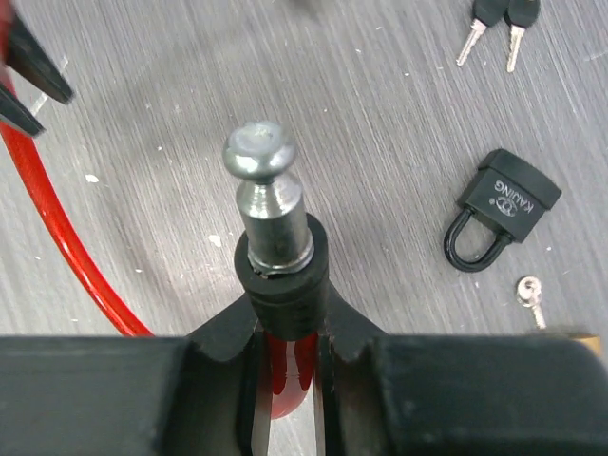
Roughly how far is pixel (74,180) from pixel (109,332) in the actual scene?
approx. 119 mm
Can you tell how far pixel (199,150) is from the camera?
approx. 287 mm
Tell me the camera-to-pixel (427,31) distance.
approx. 292 mm
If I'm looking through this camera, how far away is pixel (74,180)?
approx. 285 mm
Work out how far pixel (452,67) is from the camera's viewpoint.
approx. 292 mm
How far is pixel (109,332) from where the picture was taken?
approx. 282 mm
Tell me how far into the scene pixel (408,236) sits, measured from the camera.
approx. 287 mm
